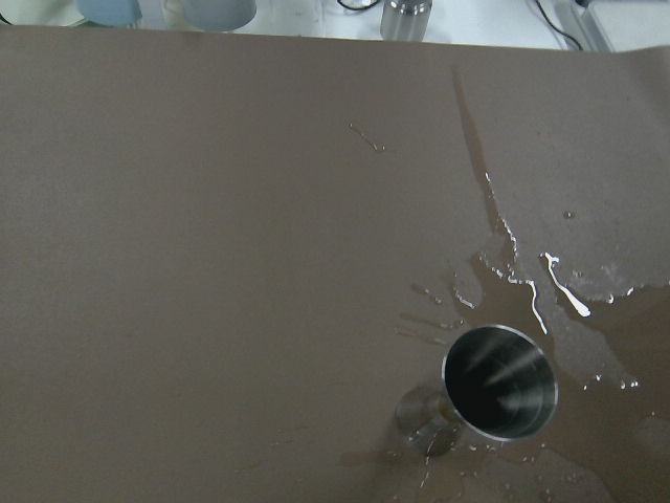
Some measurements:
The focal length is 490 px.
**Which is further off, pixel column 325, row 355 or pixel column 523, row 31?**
pixel column 523, row 31

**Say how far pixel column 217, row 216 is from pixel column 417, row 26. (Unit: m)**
~0.376 meters

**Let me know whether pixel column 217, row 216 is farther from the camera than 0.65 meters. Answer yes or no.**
no

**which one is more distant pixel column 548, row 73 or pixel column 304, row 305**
pixel column 548, row 73

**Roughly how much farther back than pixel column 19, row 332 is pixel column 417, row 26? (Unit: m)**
~0.271 meters

